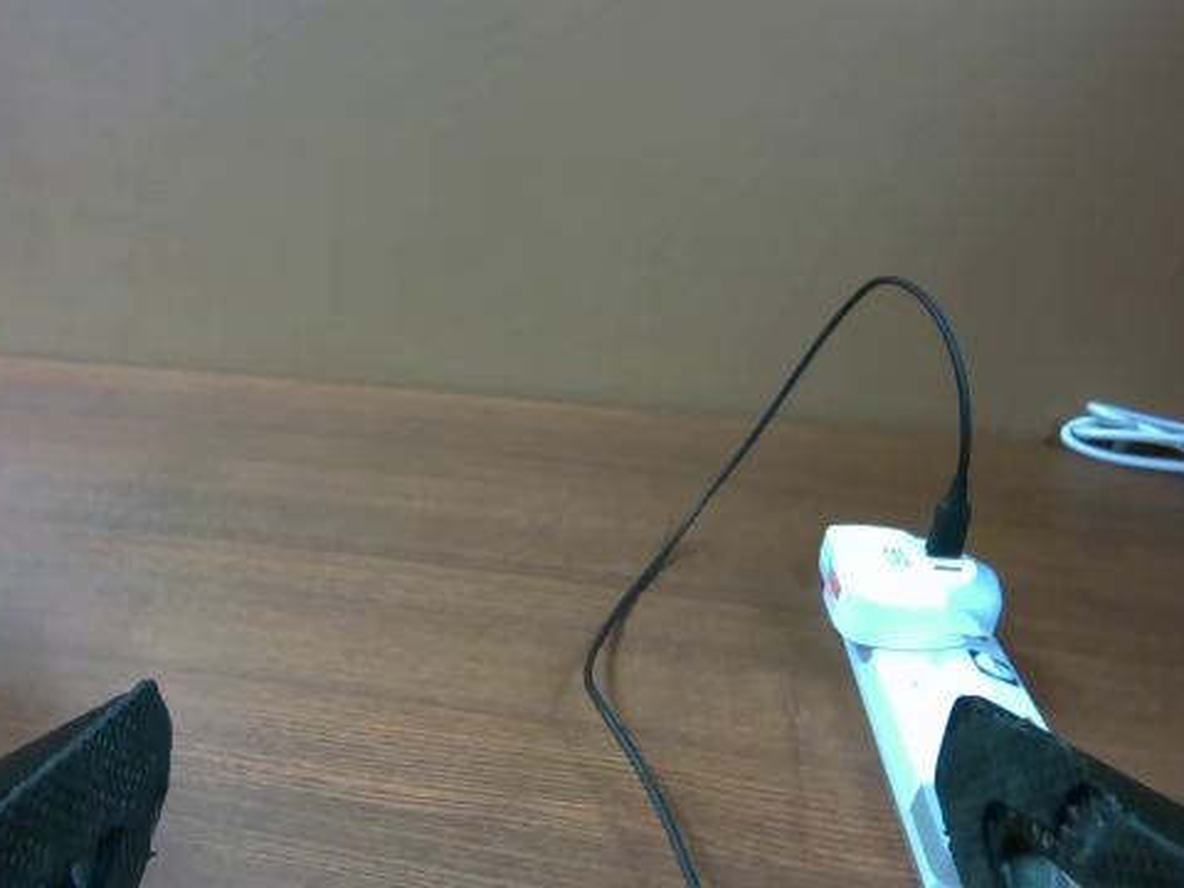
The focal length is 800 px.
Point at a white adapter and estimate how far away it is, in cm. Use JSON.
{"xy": [911, 603], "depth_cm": 33.3}
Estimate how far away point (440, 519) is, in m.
0.474
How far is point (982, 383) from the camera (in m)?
0.593
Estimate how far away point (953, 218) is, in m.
0.544
